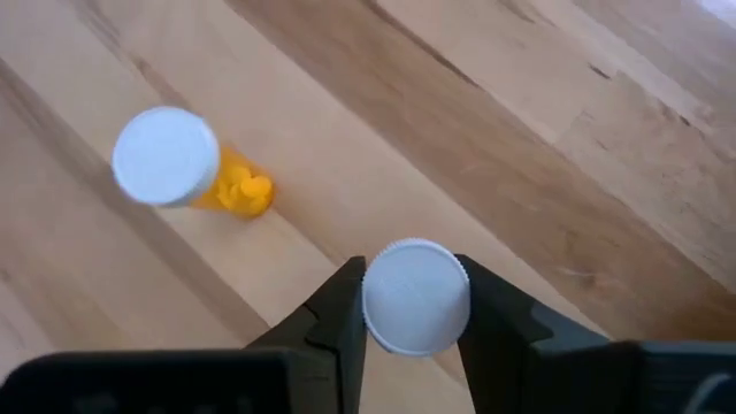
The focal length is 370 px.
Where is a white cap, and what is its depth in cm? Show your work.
Pixel: (167, 148)
Edges: (113, 156), (219, 156)
Apparent size = 219 - 113 = 106 px
Actual size ≈ 2.7 cm
Depth = focal length * actual size / apparent size = 370 * 2.7 / 106 = 9.4 cm
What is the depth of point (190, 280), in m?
0.155
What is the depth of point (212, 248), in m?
0.156
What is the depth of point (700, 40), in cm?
15.6
